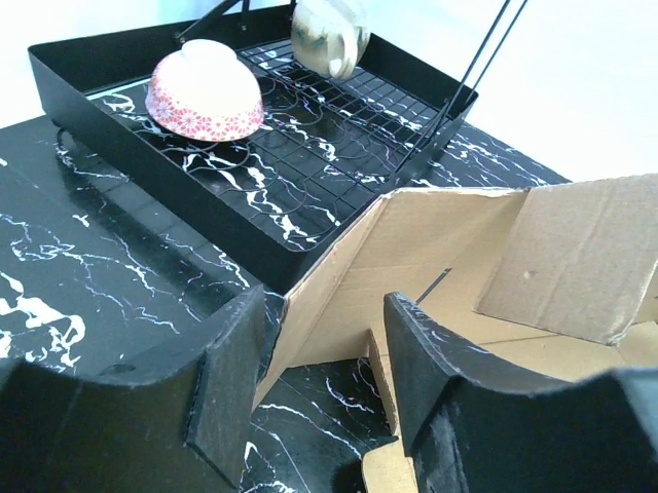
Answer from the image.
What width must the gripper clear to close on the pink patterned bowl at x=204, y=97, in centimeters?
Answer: 10.2 centimeters
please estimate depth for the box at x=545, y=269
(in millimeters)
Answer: 134 millimeters
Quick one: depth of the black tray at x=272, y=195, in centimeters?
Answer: 39.0 centimeters
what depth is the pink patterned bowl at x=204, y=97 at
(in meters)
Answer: 0.360 meters
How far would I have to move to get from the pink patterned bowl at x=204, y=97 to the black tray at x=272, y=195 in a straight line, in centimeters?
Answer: 10.8 centimeters
